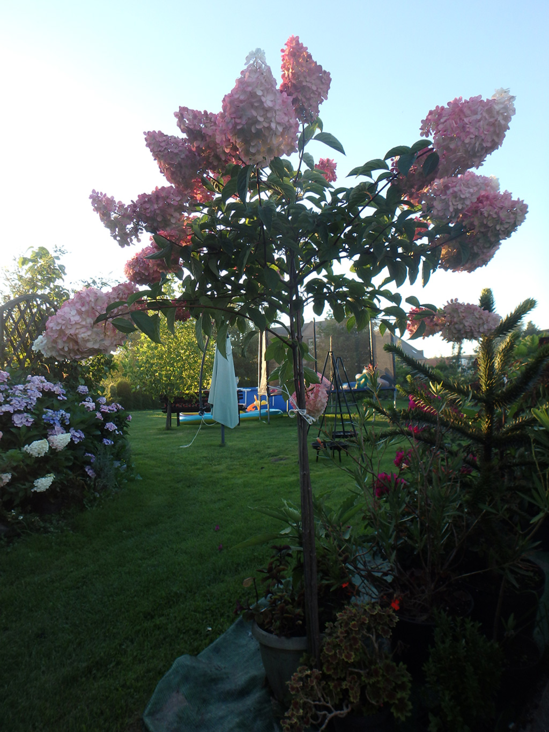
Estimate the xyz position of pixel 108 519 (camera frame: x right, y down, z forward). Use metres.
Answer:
(-1.52, 1.41, 3.91)

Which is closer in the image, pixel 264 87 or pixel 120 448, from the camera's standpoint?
pixel 264 87

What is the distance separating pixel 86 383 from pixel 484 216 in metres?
4.61

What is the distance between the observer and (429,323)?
154cm

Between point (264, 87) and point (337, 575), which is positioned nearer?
point (264, 87)

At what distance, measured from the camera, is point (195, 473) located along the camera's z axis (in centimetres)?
573

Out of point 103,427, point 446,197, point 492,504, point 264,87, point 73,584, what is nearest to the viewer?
point 264,87

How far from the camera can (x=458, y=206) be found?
1.27 metres

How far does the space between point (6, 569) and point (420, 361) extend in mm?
3200

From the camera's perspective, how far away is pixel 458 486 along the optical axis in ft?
5.52

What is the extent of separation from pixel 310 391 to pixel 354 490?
29.0 inches

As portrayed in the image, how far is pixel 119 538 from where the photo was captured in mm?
3625

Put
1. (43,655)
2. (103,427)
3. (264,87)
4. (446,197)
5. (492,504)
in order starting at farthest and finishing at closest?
(103,427) > (43,655) > (492,504) > (446,197) > (264,87)

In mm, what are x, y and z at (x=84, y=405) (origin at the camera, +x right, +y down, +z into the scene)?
(-1930, 403, 4344)

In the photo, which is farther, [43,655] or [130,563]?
[130,563]

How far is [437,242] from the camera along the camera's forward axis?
1.38 meters

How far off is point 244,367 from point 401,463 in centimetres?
1904

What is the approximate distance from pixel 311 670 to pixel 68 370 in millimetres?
4157

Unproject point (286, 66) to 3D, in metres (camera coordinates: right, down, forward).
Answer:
(0.04, -0.96, 1.37)

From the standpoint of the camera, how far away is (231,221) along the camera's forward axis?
1.26 m

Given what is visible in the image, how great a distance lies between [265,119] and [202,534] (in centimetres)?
332

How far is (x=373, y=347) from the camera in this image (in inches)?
560

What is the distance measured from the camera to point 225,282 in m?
1.39
